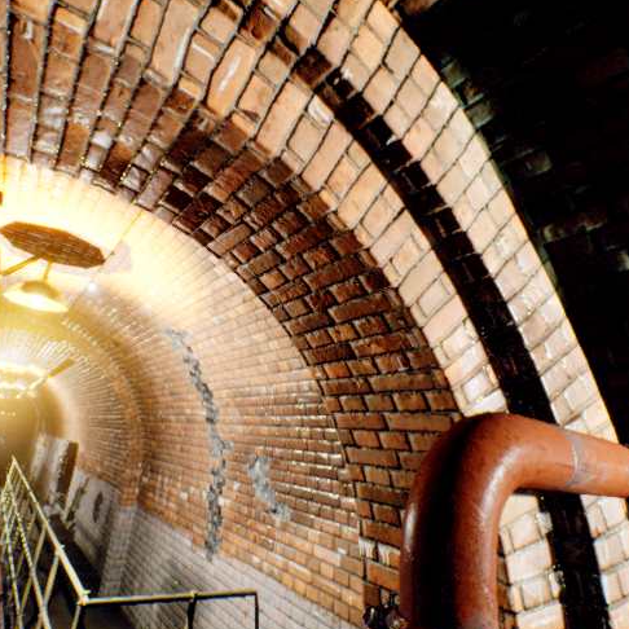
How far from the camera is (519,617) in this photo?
57.0 inches

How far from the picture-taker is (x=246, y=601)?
3.71 meters

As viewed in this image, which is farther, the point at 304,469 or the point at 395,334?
the point at 304,469

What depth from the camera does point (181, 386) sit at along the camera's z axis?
509 cm

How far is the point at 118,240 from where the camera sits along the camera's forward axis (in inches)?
122

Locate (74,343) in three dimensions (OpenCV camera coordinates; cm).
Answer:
(-387, 47, 634)

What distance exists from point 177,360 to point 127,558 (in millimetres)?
3657

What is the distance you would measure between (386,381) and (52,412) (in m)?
18.5

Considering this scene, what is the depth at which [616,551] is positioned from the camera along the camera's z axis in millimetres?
1605

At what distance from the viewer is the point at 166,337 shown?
468cm

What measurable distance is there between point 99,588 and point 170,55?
8047mm

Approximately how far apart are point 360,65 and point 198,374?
154 inches

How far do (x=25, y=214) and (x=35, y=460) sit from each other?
21.2m

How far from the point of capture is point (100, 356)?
258 inches

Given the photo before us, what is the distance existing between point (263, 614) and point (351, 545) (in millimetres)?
1257

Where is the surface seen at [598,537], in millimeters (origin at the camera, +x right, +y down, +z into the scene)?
(964, 762, 1562)

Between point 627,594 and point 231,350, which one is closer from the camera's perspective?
point 627,594

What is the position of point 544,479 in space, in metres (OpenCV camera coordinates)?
(0.67, 0.48, 1.32)

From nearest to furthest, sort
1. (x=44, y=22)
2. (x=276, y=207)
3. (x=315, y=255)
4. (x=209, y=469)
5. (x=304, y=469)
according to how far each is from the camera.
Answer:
(x=44, y=22), (x=276, y=207), (x=315, y=255), (x=304, y=469), (x=209, y=469)

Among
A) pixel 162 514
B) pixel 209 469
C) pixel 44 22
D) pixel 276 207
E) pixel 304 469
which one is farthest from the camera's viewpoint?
pixel 162 514

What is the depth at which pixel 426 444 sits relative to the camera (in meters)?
1.64

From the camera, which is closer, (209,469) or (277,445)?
(277,445)

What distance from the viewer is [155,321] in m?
4.55
